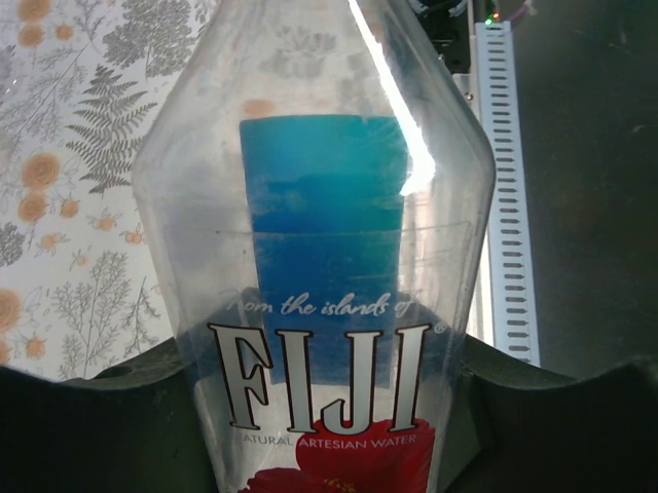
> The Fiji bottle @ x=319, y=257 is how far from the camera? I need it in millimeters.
55mm.
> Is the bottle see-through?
Yes, the bottle is made of clear, transparent material.
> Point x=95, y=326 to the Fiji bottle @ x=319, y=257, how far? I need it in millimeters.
399mm.
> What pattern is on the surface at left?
Grey ferns and plants with orange flowers
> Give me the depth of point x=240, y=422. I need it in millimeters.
65mm.
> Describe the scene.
A clear FIJI water bottle with a blue panel and a red flower on it fills the middle of the view, with dark gripper parts on either side at the bottom. Behind it on the left is a pale surface with a plant and flower print. On the right is a light slotted strip beside a dark area.
